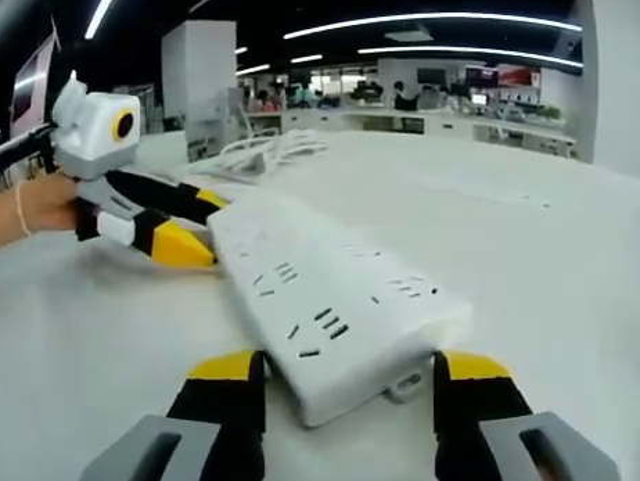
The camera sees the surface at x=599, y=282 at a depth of 0.165 meters.
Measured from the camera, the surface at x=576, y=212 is 0.287 meters away.
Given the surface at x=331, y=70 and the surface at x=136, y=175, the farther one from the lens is the surface at x=331, y=70.
